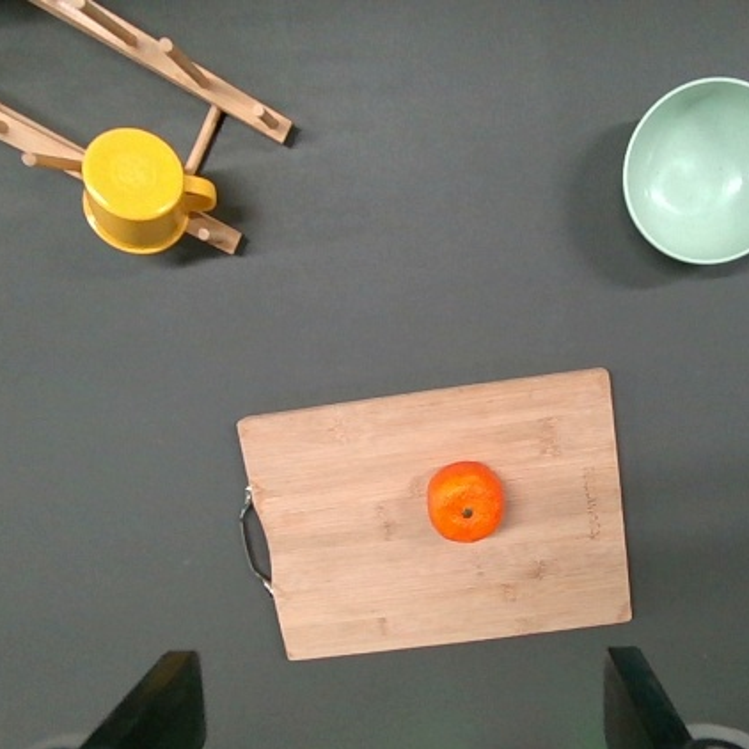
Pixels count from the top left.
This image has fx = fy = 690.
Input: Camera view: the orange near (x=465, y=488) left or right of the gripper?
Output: right
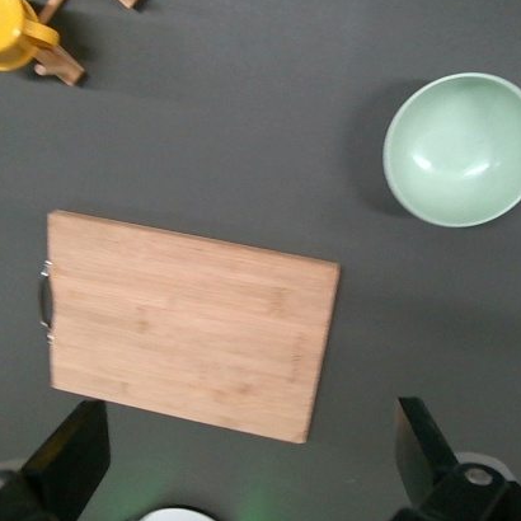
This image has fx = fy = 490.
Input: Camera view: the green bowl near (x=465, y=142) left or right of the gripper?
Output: right
